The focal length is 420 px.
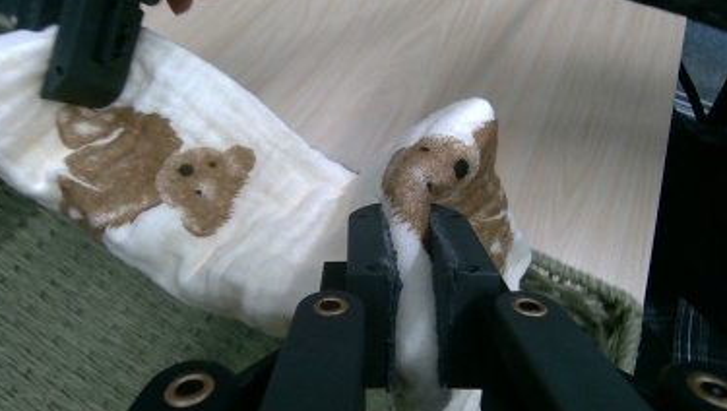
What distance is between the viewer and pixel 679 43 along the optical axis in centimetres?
44.0

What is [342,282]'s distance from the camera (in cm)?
8.7

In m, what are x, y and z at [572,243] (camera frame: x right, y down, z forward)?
(0.157, 0.028, 0.314)

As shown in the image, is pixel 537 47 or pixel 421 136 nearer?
pixel 421 136

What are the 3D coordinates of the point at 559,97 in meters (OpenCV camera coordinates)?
(0.182, -0.100, 0.389)

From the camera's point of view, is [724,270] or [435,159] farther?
[724,270]

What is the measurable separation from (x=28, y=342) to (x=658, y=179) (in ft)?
1.558

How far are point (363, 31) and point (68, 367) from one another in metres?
0.367

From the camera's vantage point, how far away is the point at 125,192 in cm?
13.1

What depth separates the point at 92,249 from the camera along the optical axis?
0.289 m

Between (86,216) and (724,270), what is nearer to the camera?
(86,216)

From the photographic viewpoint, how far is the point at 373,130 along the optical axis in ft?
1.178

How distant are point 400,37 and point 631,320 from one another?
339 millimetres

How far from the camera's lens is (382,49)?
41.2 cm

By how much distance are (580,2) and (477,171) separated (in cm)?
45.7

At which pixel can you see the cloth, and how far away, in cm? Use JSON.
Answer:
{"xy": [460, 175], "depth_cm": 11.9}

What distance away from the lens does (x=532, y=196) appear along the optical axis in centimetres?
33.3

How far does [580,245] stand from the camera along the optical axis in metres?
0.314
